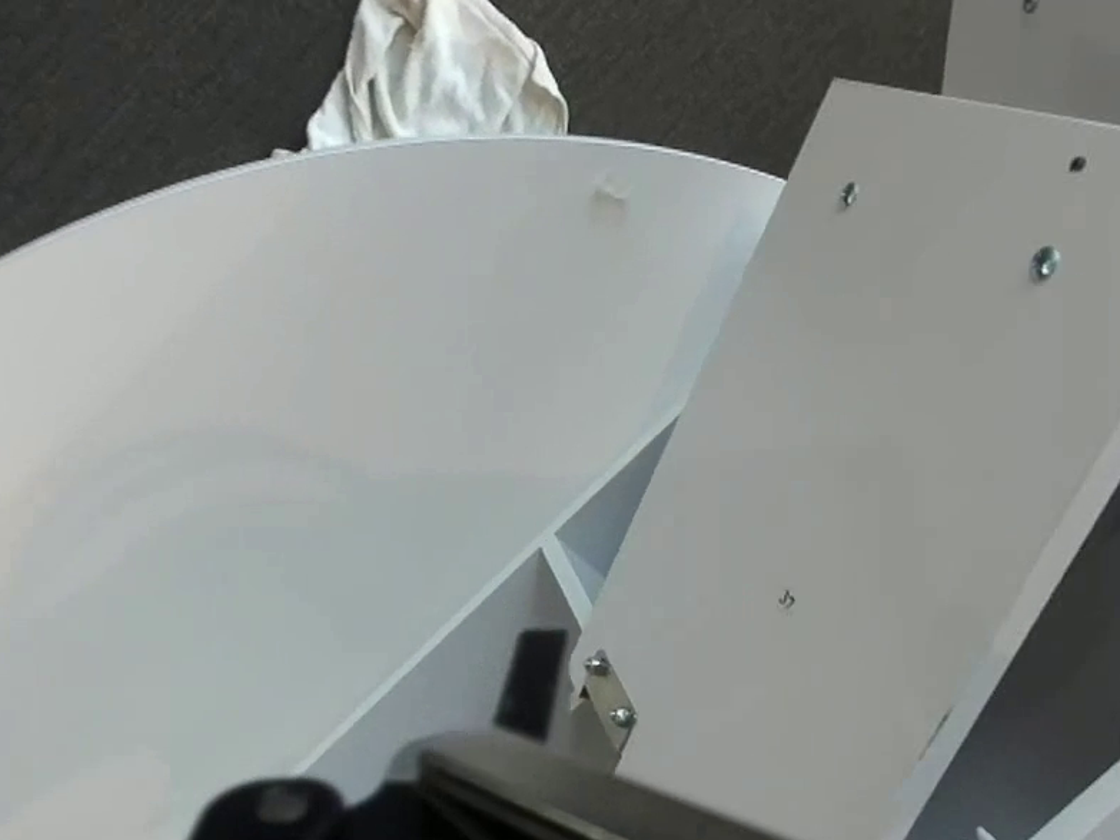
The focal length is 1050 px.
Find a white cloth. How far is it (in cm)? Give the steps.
Location: (444, 76)
Edges: (339, 75), (546, 61)
Span in pixels = √((546 - 339)² + (75 - 61)²) = 207 px
Physical span ≈ 23.6 cm
Depth = focal length × physical span / span in pixels = 1050 × 23.6 / 207 = 119.7 cm
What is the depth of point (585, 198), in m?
0.521
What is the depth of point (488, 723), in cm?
54.6
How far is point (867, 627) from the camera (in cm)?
26.8
